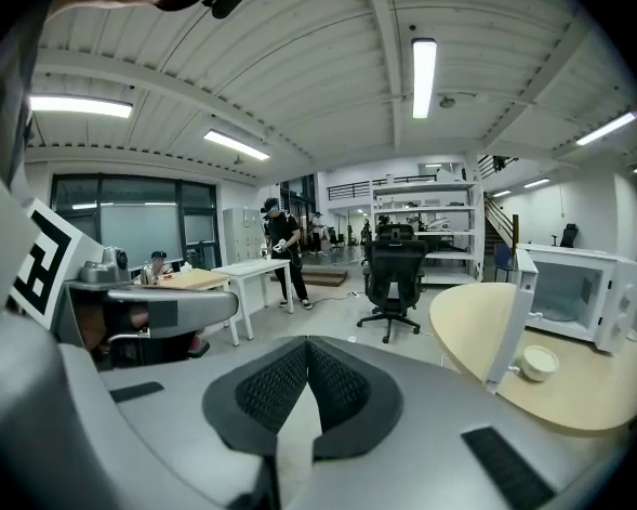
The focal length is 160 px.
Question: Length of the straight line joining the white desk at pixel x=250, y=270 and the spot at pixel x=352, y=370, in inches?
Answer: 70in

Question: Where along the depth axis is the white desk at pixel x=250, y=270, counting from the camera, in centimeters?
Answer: 167cm

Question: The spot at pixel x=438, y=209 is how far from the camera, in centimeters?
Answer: 247cm

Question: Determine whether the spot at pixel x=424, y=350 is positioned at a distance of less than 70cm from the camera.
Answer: nope

